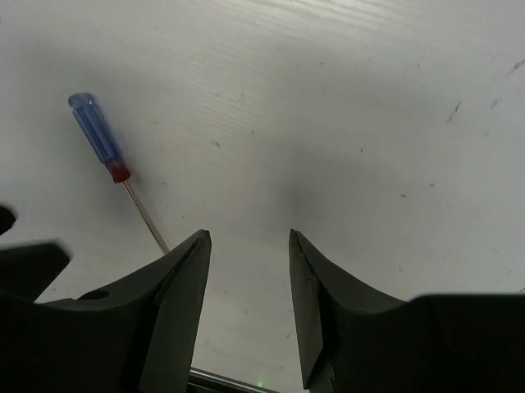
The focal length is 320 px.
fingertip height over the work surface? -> 11.3 cm.
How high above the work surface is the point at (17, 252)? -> 14.5 cm.
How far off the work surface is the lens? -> 23.3 cm.
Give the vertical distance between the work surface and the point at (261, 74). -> 0.0 cm.
